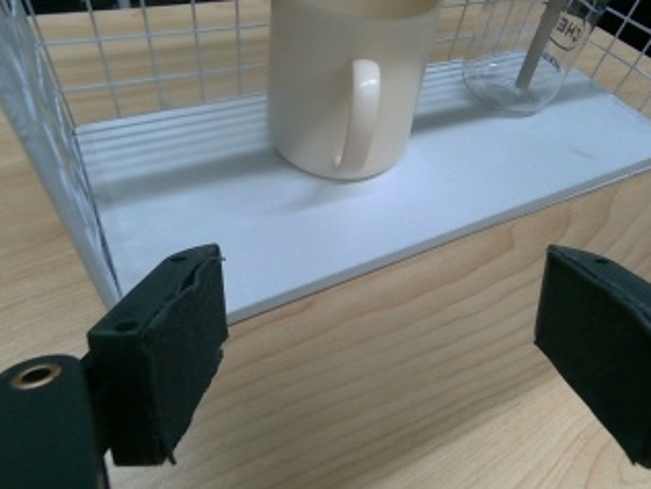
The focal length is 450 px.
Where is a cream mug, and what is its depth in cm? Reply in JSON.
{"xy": [350, 46], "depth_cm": 19.2}
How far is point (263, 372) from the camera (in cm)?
19.4
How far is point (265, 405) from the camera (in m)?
0.185
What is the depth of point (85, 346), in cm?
19.0
